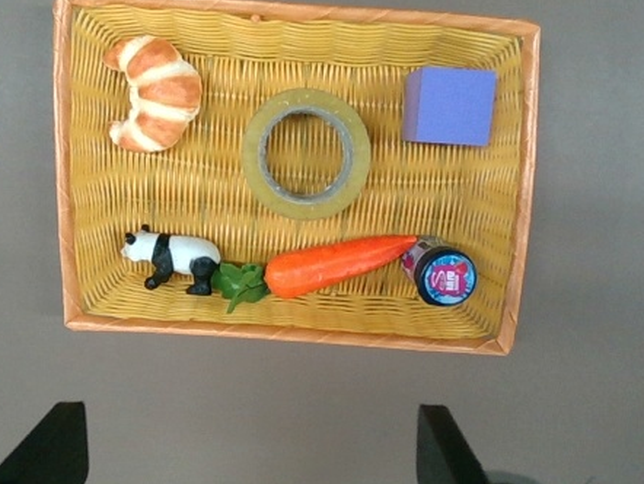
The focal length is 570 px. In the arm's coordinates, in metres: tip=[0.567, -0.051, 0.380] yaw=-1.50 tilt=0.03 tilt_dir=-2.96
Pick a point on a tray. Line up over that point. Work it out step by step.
Tray: at (456, 197)
Going straight down, the gripper lands at: (275, 245)
Gap right in the image ≈ 0.171 m
Gap up in the image ≈ 0.042 m
Image right, in the arm's axes = (cos(yaw), sin(yaw)) = (cos(-1.50), sin(-1.50)) = (0.071, -0.997)
Image up, in the arm's axes = (-sin(yaw), cos(yaw)) = (0.997, 0.071)
Move = gap right × image right + gap up × image up = 0.171 × (0.071, -0.997) + 0.042 × (0.997, 0.071) = (0.054, -0.168) m
New position = tip + move = (0.567, -0.051) + (0.054, -0.168) = (0.621, -0.219) m
Length of the move = √(0.054² + (-0.168)²) = 0.176 m
Lined up before the move (within 0.02 m)? 0.176 ≥ 0.02, so no
